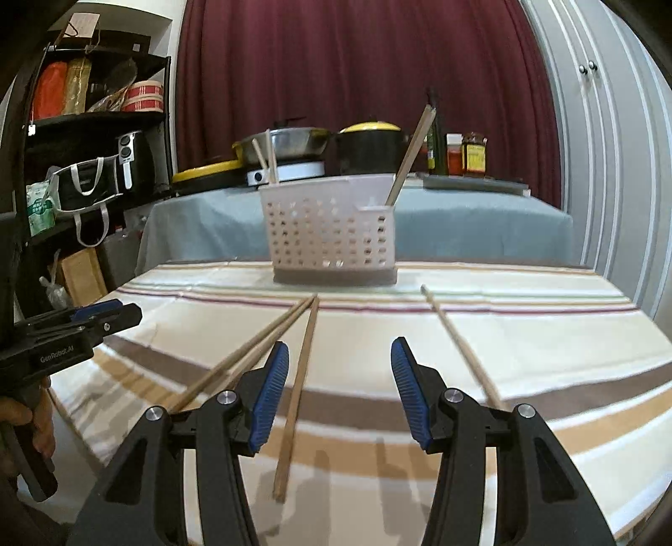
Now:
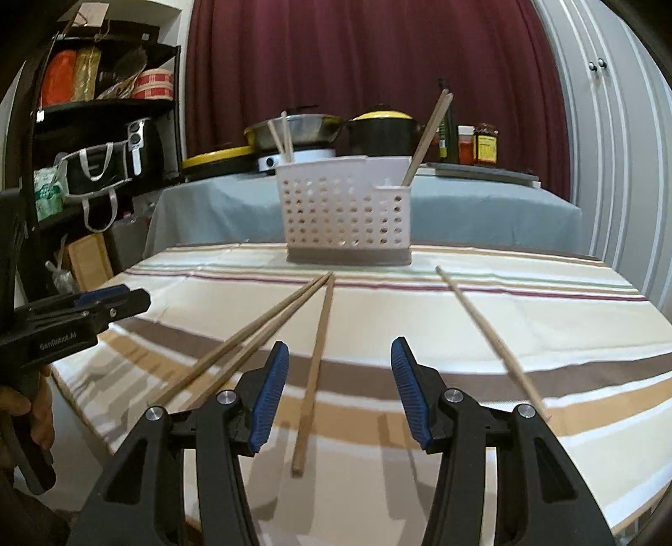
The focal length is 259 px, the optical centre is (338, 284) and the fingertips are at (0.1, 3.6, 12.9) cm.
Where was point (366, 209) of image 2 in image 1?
[350, 230]
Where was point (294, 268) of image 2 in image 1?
[279, 290]
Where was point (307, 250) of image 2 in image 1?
[292, 271]
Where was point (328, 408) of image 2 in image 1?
[309, 438]
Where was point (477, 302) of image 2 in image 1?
[460, 324]
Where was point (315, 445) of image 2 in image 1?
[297, 473]
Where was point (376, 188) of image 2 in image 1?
[359, 210]
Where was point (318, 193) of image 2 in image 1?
[302, 215]
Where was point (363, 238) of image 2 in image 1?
[347, 259]
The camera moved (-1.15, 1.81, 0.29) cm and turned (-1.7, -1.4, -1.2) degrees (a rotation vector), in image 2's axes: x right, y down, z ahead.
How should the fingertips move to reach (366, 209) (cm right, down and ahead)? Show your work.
In image 1: (350, 230)
Lens distortion: too large to triangulate
Depth: about 32.1 cm
Right of the camera: about 3.6 cm
Down from the camera: about -9.6 cm
From the fingertips = (right, down, depth) - fingertips = (3.6, -9.6, 32.1) - (0.1, 3.6, 12.9) = (3.5, -13.2, 19.2) cm
If I closed now, would that point be between the fingertips? no
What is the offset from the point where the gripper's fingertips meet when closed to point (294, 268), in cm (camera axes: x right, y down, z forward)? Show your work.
In image 1: (279, 290)
Lens distortion: too large to triangulate
Depth: about 36.2 cm
Right of the camera: about -6.3 cm
Down from the camera: about -2.2 cm
From the fingertips = (right, down, depth) - fingertips = (-6.3, -2.2, 36.2) - (0.1, 3.6, 12.9) = (-6.4, -5.8, 23.3) cm
If I closed now, would that point be between the fingertips? no
